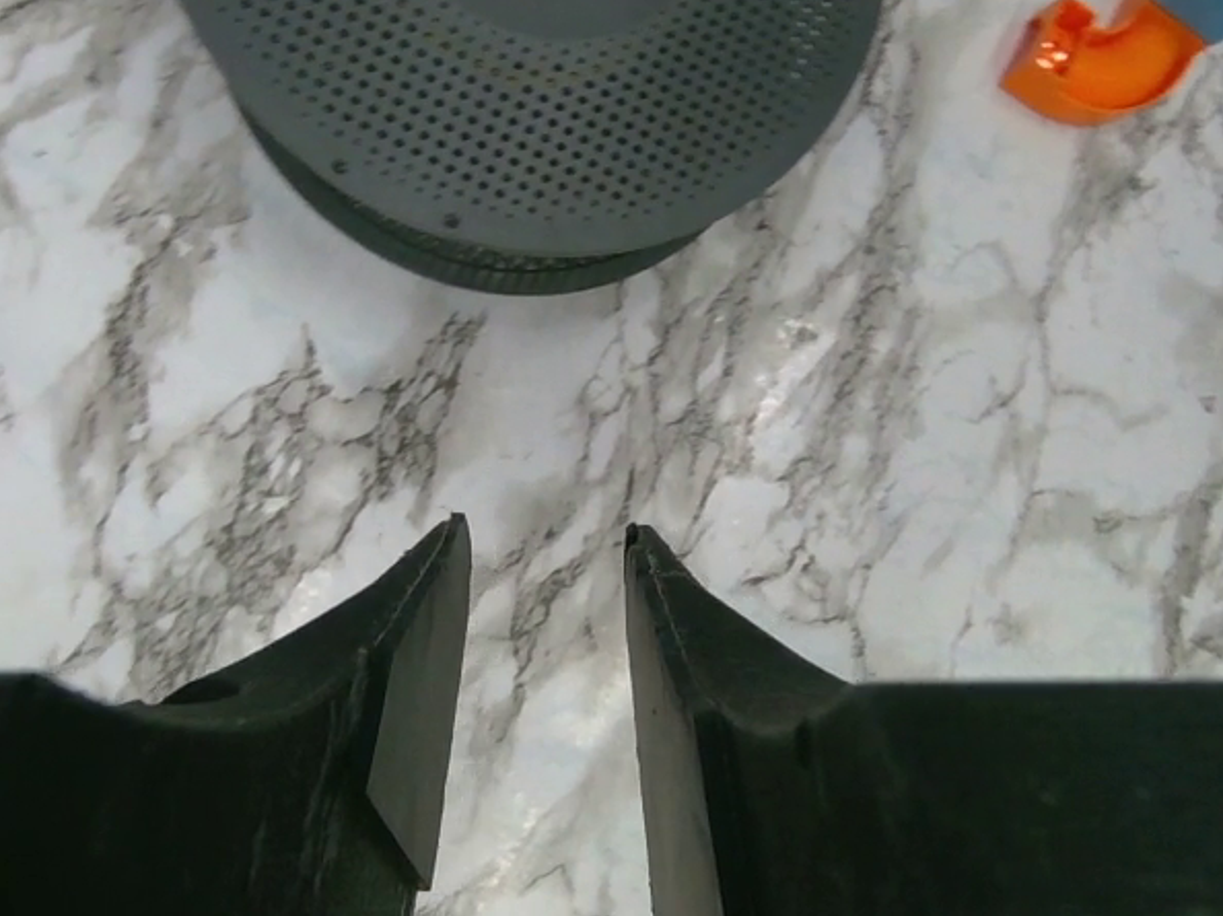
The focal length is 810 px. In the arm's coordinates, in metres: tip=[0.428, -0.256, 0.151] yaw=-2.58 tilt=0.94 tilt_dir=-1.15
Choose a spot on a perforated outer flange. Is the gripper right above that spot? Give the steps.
Perforated outer flange: at (509, 126)
Going straight down, the gripper lands at: (495, 517)
Offset right in the picture ≈ -0.002 m
Offset up in the picture ≈ 0.102 m
Picture right, in the arm's axes = (cos(yaw), sin(yaw)) = (cos(-2.58), sin(-2.58)) = (-0.846, -0.533)
Picture up, in the arm's axes = (-sin(yaw), cos(yaw)) = (0.533, -0.846)
Move = offset right × picture right + offset up × picture up = -0.002 × (-0.846, -0.533) + 0.102 × (0.533, -0.846) = (0.056, -0.085) m
New position = tip + move = (0.428, -0.256) + (0.056, -0.085) = (0.484, -0.341) m
Length of the move = √(0.056² + (-0.085)²) = 0.102 m
Lined up (within 0.02 m)? 0.102 ≥ 0.02, so no
